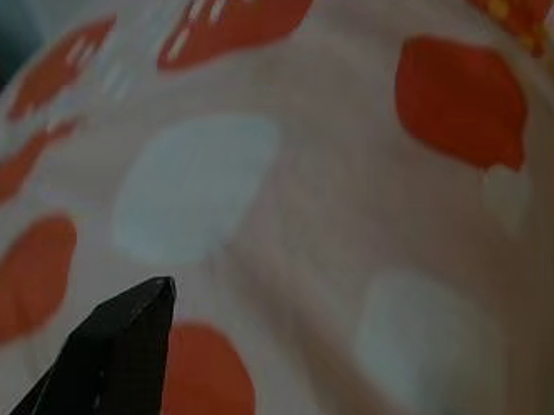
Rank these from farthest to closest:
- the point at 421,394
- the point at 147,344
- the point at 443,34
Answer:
1. the point at 443,34
2. the point at 421,394
3. the point at 147,344

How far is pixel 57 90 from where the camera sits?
354mm

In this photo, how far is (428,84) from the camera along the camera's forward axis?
0.23 metres

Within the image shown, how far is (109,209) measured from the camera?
24.0cm

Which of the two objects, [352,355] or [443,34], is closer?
[352,355]

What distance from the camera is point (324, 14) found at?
0.845 ft

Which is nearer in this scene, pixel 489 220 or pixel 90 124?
pixel 489 220

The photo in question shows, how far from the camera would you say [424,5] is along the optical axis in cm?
25.7

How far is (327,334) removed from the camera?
0.587ft

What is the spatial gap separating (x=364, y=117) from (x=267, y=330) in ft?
0.26

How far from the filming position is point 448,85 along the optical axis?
0.23 meters

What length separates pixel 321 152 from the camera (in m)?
0.21

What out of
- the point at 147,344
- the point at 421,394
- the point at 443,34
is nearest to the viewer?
the point at 147,344

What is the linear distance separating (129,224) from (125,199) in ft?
0.04

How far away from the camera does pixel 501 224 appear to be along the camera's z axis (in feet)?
0.67

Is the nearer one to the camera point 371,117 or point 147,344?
point 147,344

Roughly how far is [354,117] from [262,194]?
0.133 feet

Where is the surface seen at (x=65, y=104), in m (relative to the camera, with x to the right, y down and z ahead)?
(-0.100, -0.049, 0.329)

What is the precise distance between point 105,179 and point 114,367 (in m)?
0.17

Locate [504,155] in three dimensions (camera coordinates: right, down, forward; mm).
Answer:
(75, -17, 220)

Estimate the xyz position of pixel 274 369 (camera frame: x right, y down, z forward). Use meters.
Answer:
(-0.001, 0.042, 0.176)

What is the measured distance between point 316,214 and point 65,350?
11.9cm

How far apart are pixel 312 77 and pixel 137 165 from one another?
0.231 feet
